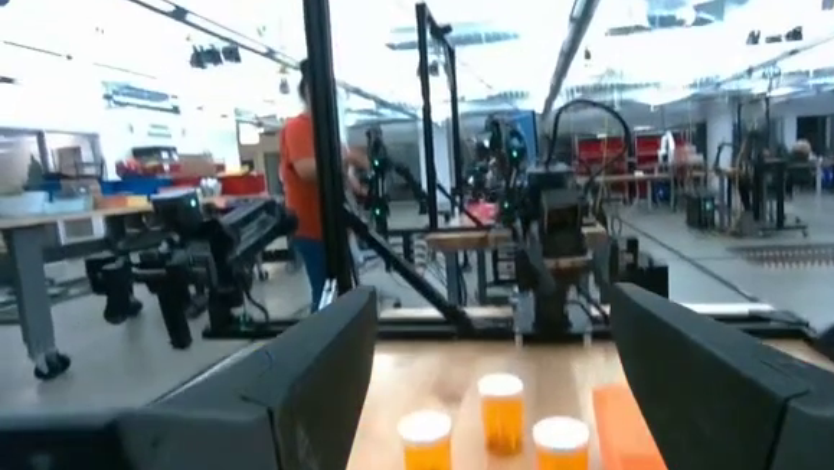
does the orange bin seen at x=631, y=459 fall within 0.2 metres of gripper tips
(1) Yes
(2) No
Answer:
(2)
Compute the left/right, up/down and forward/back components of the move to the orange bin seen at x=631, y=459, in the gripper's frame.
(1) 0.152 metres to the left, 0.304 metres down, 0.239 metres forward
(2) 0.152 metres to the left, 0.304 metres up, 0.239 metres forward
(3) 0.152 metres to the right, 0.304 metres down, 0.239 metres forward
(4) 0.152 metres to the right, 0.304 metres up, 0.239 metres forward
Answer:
(3)
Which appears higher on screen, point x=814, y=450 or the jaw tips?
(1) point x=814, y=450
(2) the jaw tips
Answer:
(2)
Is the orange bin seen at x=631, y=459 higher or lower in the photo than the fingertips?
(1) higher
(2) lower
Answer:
(2)
